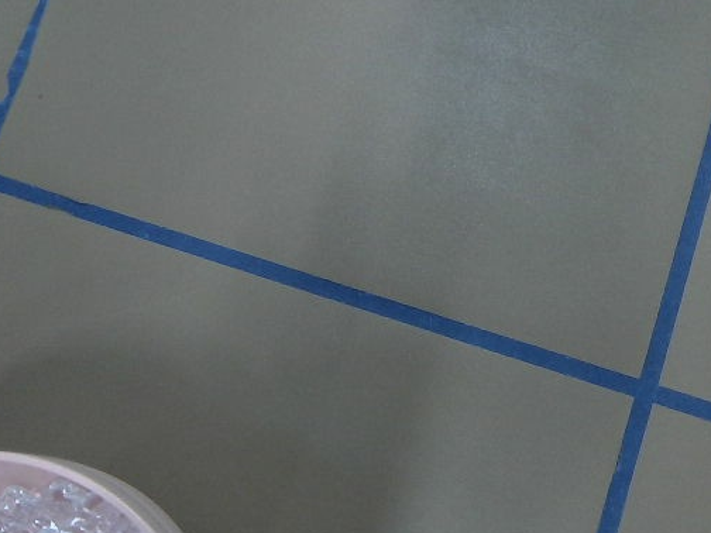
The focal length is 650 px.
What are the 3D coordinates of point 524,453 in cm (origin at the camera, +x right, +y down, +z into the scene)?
(9.0, 10.0, 34.7)

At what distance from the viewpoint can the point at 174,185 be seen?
38.2cm

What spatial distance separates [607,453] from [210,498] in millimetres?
214

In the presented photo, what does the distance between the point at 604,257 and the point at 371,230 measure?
130 mm

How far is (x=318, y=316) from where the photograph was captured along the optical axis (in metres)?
0.365

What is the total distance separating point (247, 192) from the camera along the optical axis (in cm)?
37.9

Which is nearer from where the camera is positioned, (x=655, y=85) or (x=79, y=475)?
(x=79, y=475)

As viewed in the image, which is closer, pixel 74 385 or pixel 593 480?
pixel 593 480

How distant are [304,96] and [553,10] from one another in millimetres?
156

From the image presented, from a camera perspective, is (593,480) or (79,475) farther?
(593,480)

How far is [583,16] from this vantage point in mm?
382

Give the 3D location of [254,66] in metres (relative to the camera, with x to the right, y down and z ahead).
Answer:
(-0.060, -0.119, 0.390)

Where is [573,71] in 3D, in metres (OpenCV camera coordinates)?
(0.127, -0.114, 0.377)

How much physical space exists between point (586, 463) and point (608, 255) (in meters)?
0.113

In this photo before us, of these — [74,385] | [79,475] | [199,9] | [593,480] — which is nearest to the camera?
[79,475]

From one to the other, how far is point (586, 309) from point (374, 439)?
136mm

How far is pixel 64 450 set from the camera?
14.24 inches

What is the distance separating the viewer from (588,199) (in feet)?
1.198

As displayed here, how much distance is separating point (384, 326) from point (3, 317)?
218 mm

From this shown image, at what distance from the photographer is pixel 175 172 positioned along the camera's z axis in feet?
1.257

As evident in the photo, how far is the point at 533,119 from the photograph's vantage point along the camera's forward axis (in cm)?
37.4

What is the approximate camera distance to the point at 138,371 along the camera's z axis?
36.7cm

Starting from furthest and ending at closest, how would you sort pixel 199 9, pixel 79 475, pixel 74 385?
1. pixel 199 9
2. pixel 74 385
3. pixel 79 475
